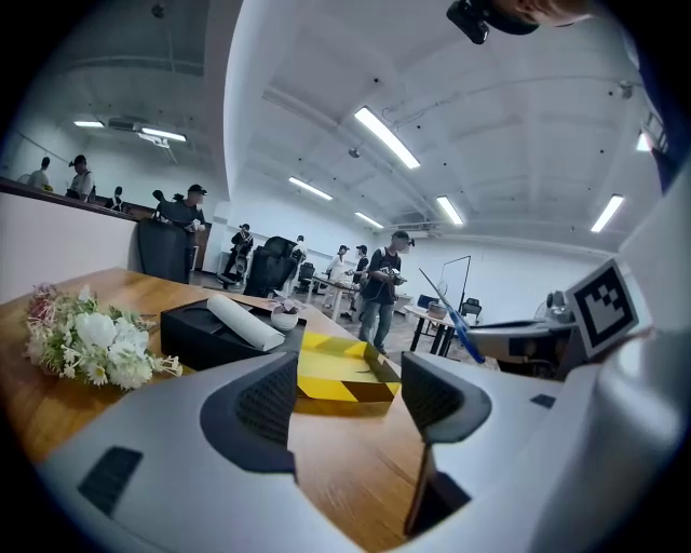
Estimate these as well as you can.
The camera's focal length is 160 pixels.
What's the depth to point (x=208, y=246)? [cm] Leave out the unit. Answer: 358
does the camera sit more than 250cm from point (x=286, y=180) Answer: yes
Assess if point (x=233, y=217) is at a larger distance from the camera than point (x=461, y=177). Answer: yes
please estimate depth for point (x=261, y=170)
[cm] Leave out the unit. Answer: 385
How far from the camera would you say point (x=437, y=151) is? [cm] Leave out the unit. Answer: 244
Check: point (x=491, y=194) nearer than 500cm to camera? Answer: yes
